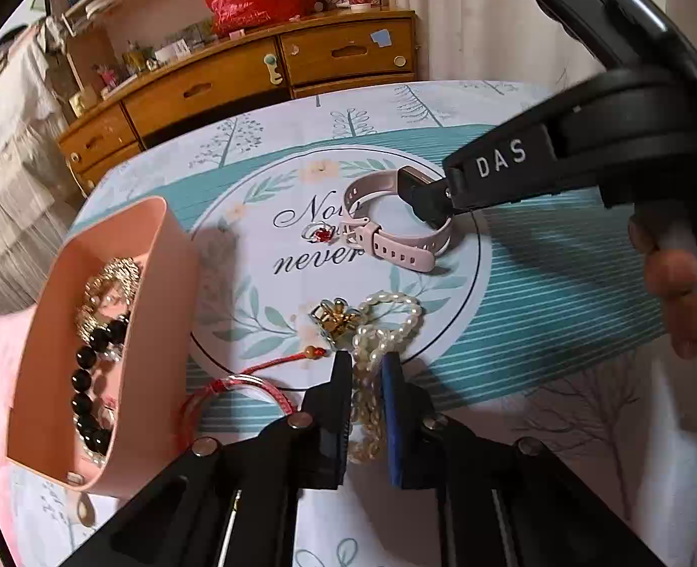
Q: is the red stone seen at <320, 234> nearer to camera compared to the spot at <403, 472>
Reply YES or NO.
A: NO.
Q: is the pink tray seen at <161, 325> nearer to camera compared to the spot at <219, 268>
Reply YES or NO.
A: YES.
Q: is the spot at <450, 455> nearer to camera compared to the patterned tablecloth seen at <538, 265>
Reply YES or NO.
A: YES.
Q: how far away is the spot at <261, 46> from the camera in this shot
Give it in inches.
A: 22.9
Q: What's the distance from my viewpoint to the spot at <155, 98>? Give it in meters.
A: 0.626
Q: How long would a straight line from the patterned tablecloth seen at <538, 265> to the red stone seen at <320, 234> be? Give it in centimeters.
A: 12.6
